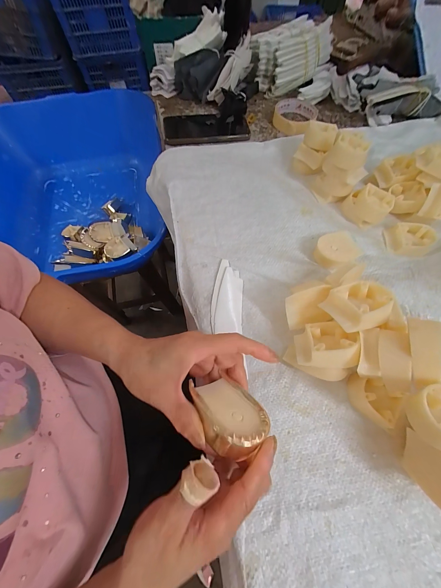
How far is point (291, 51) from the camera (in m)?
0.51
